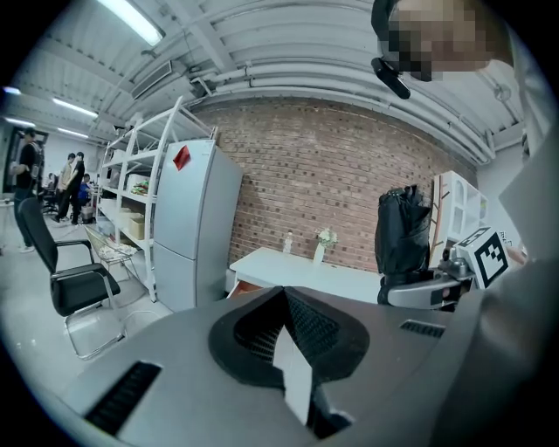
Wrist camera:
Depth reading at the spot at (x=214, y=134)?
About 1.31m
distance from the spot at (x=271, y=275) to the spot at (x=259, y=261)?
About 0.21m
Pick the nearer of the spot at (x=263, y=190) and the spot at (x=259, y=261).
The spot at (x=259, y=261)
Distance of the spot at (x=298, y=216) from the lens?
About 1.28m
